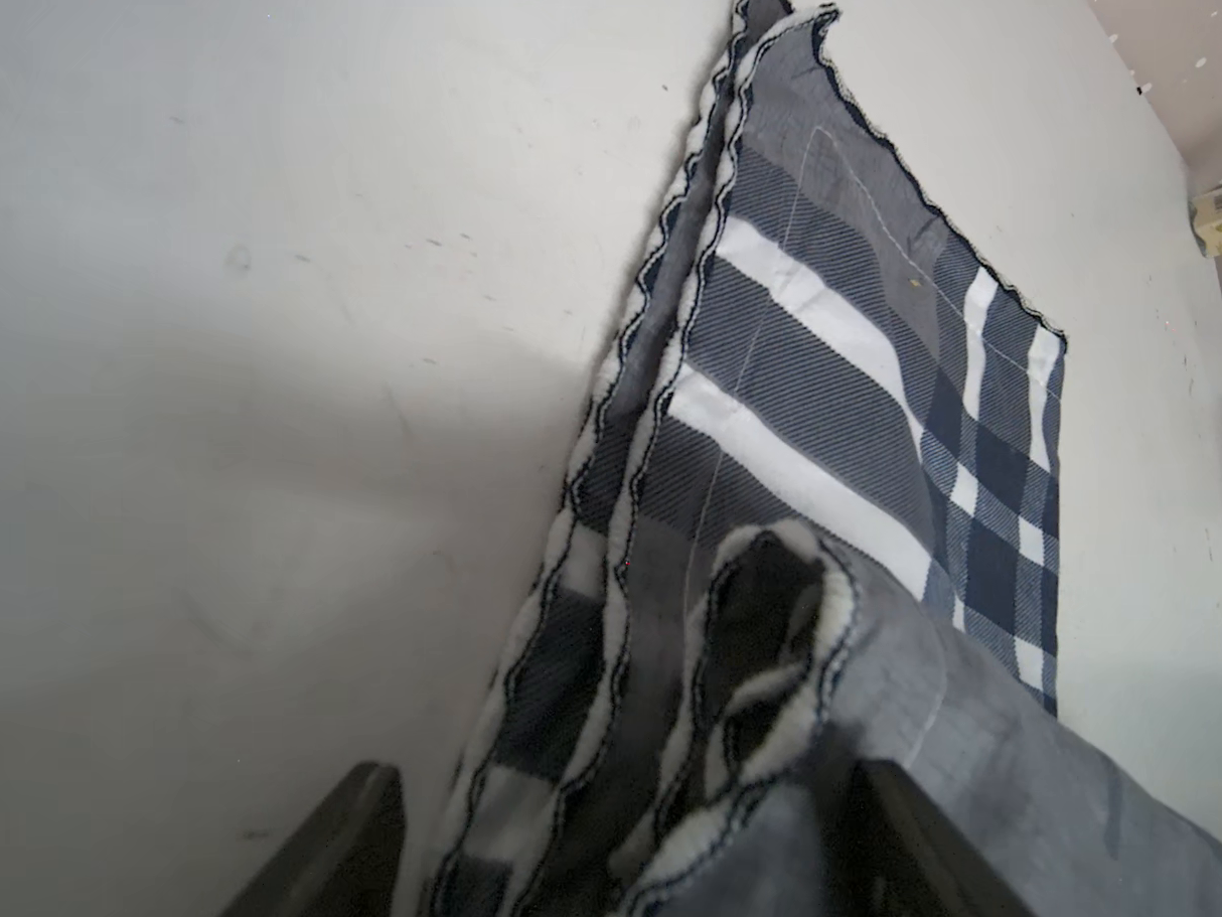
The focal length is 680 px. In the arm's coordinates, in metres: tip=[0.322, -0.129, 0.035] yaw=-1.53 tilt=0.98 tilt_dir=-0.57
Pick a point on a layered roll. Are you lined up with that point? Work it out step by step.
Layered roll: at (613, 652)
Going straight down, the gripper lands at: (629, 788)
Offset right in the image: about 0.014 m (as if seen from straight overhead; perspective puts the point's pixel left of the landing spot)
Offset up in the image: about 0.015 m
Image right, in the arm's axes = (cos(yaw), sin(yaw)) = (cos(-1.53), sin(-1.53)) = (0.041, -0.999)
Image up, in the arm's axes = (-sin(yaw), cos(yaw)) = (0.999, 0.041)
Move = offset right * image right + offset up * image up = 0.014 * (0.041, -0.999) + 0.015 * (0.999, 0.041) = (0.016, -0.013) m
Goal = tip + move = (0.322, -0.129) + (0.016, -0.013) = (0.338, -0.142) m
Distance to move = sqrt(0.016^2 + (-0.013)^2) = 0.021 m
Lined up (within 0.02 m)? 0.021 >= 0.02, so no
